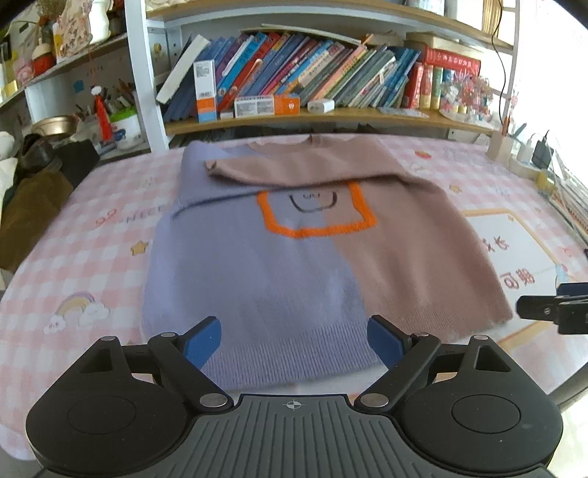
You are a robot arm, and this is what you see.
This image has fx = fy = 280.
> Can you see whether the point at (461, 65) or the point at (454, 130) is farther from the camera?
The point at (454, 130)
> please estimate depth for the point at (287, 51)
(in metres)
About 0.503 metres
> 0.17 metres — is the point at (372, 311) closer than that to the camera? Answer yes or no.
No
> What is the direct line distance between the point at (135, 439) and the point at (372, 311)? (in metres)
About 0.212 metres
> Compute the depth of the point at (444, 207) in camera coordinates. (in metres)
About 0.333 metres
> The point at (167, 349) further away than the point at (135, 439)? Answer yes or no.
Yes
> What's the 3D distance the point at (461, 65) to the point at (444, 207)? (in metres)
About 0.584 metres
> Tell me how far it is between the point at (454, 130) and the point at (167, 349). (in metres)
About 1.110 metres
